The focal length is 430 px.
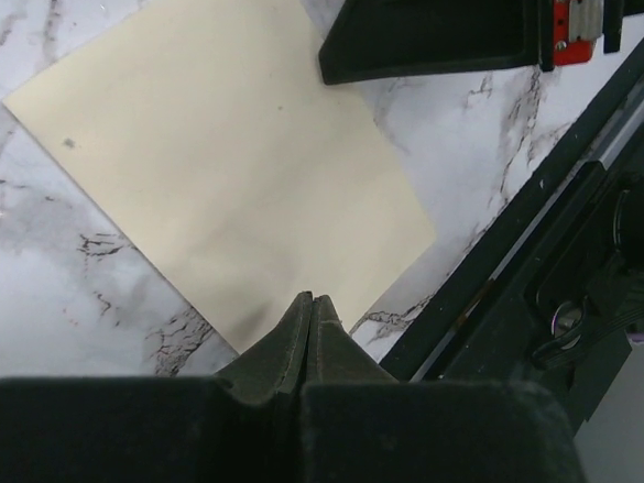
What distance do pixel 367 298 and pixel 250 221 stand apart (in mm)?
66

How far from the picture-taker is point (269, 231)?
17.7 centimetres

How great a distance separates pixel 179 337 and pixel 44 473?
140 millimetres

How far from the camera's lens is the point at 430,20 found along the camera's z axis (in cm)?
13.2

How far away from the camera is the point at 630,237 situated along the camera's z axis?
0.850ft

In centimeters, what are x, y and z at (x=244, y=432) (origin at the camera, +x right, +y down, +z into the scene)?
(-0.8, 2.1, 4.6)

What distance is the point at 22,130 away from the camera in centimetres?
13.9

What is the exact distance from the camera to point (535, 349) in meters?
0.26

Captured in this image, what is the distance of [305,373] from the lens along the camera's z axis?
0.08 metres

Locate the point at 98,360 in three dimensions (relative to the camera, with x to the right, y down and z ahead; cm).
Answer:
(-7.9, 4.2, 15.2)

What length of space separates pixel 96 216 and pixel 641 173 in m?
0.33

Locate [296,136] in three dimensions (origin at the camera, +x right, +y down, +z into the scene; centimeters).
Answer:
(-1.1, -4.3, 18.1)

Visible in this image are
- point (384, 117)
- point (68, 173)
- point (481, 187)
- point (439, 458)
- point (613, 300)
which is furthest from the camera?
point (613, 300)

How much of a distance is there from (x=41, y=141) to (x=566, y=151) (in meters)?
0.28

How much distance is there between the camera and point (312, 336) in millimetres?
103

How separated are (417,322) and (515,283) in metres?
0.07

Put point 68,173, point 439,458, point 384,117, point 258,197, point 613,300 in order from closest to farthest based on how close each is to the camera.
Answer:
point 439,458, point 68,173, point 258,197, point 384,117, point 613,300

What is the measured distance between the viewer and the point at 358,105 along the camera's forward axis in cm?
19.4

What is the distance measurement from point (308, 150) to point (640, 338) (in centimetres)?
29.0

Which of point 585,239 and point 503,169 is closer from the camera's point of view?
point 503,169

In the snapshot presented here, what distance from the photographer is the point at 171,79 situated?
0.16m

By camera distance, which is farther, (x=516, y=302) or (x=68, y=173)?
(x=516, y=302)
